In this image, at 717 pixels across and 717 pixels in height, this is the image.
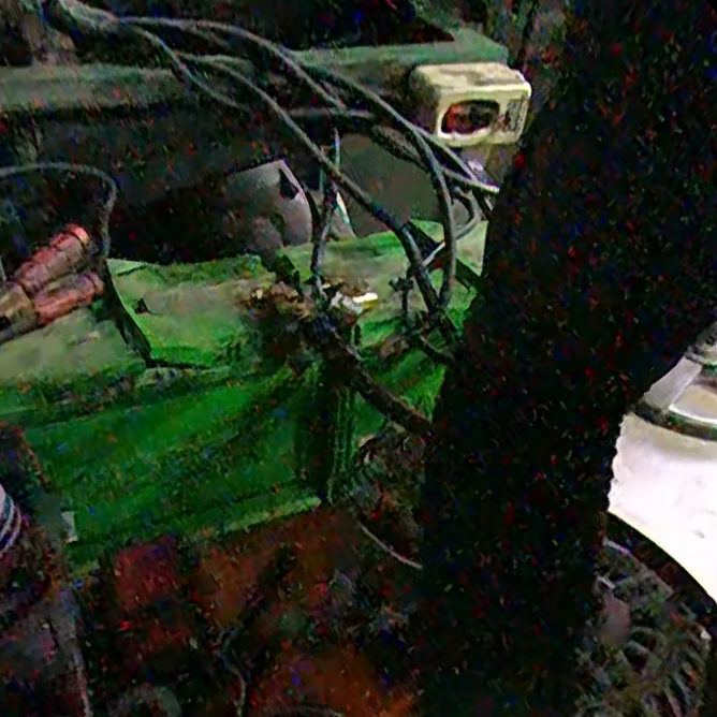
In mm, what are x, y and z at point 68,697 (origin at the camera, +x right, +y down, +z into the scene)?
(-166, 194, 421)

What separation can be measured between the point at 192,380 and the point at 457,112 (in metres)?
0.326

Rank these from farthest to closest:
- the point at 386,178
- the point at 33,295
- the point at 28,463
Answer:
the point at 386,178
the point at 33,295
the point at 28,463

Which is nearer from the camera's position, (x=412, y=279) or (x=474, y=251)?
(x=412, y=279)

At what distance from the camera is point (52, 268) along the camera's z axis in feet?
1.840

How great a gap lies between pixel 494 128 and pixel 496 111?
21 millimetres

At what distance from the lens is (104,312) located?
633mm

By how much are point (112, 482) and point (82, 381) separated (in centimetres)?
7.8

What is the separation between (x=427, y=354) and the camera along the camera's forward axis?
0.624 m

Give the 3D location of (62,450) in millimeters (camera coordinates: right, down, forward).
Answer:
(-208, 65, 518)

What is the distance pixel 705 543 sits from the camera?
119.9 cm

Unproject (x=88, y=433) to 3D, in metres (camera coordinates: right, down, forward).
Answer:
(-0.195, 0.054, 0.531)

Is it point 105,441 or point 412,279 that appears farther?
point 412,279

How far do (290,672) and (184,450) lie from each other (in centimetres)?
18.3

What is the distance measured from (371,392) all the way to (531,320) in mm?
146

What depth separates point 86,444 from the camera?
1.742 ft

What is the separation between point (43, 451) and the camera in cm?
50.9

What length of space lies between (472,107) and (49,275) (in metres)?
0.381

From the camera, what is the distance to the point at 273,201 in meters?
0.819

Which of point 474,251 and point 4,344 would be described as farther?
point 474,251

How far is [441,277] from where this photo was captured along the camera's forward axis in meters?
0.622

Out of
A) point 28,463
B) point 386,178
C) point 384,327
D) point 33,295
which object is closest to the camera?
point 28,463

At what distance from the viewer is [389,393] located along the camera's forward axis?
0.618m
